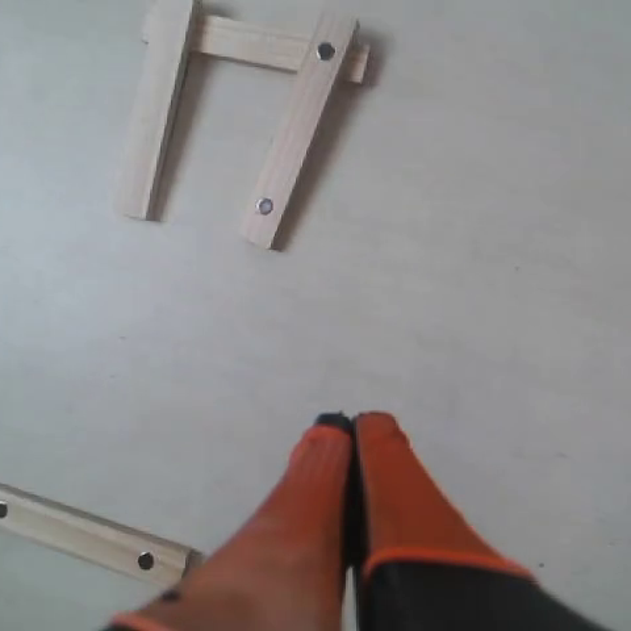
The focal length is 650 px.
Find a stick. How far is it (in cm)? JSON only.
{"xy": [78, 530], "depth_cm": 29.7}
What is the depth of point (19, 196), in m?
0.317
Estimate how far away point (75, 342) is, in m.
0.307
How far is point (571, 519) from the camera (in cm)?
26.9
